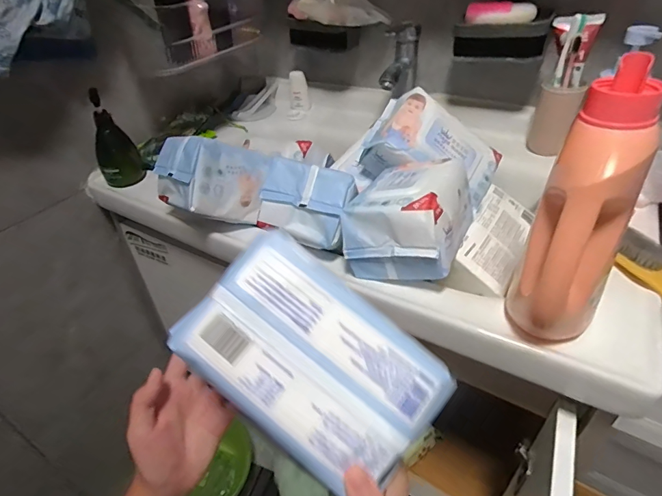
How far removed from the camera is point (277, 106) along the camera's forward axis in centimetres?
90.9

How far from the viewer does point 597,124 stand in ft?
1.028

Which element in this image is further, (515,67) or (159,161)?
(515,67)

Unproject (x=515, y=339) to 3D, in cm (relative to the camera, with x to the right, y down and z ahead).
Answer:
(17.2, 8.7, 39.6)

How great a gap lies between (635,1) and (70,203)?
35.82 inches

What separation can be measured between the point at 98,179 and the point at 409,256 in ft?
1.833

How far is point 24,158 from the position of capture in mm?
550

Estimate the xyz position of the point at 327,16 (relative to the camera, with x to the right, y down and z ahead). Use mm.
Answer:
(-8, -391, 682)

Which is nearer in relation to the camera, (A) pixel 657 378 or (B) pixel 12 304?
(A) pixel 657 378

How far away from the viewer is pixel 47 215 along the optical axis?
0.623 m

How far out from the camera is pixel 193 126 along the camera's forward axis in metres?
0.766

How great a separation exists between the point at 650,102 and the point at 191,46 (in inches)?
23.44

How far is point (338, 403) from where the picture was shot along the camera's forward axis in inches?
9.87

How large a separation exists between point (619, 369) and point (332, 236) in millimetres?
291

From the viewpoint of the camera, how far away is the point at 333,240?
18.39 inches

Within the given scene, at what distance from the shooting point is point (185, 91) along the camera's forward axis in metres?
0.785

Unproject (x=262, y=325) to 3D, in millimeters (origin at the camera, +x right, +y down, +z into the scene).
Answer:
(-45, 50, 258)

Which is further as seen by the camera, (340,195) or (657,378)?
(340,195)

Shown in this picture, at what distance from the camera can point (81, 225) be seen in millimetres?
680

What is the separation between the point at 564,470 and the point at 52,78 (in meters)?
0.790

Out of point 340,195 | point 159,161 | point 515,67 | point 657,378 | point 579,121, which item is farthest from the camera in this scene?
point 515,67

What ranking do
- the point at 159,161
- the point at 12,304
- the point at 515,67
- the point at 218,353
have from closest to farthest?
1. the point at 218,353
2. the point at 159,161
3. the point at 12,304
4. the point at 515,67

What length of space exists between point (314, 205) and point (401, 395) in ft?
0.849
